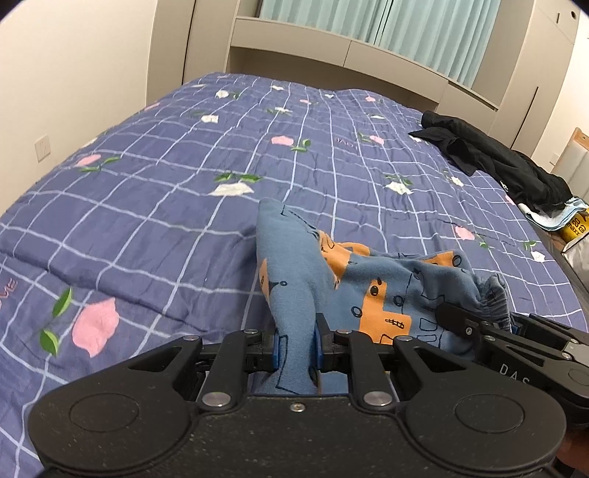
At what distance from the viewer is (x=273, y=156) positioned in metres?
0.421

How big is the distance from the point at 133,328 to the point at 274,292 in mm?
118

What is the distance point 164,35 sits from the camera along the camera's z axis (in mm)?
1153

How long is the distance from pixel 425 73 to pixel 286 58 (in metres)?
0.875

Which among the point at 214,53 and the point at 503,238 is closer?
the point at 503,238

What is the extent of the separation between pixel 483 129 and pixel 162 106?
198.9cm

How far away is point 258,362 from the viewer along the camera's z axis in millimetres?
100

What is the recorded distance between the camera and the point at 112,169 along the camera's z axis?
30.3 cm

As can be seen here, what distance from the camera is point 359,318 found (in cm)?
19.0

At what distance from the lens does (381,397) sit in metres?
0.060

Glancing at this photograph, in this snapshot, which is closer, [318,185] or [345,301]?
[345,301]

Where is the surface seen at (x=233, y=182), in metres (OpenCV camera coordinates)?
(-0.084, -0.094, 0.344)

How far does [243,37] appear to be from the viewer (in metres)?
1.235

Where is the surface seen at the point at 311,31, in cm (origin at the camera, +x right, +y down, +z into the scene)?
(8.0, -129.3, 121.0)

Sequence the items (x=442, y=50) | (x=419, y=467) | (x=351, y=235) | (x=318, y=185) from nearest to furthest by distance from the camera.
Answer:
(x=419, y=467)
(x=351, y=235)
(x=318, y=185)
(x=442, y=50)

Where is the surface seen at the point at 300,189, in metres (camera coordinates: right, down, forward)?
(0.003, -0.088, 0.369)

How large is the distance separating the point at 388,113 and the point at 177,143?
81.2 cm

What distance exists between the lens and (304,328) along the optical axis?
13.1 centimetres

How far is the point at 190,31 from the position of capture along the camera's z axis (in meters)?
1.161

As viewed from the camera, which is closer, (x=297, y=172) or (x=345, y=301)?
(x=345, y=301)

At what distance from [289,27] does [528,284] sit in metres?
1.670

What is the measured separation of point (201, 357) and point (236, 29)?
179.0 centimetres

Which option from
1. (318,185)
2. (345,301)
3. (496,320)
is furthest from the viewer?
(318,185)
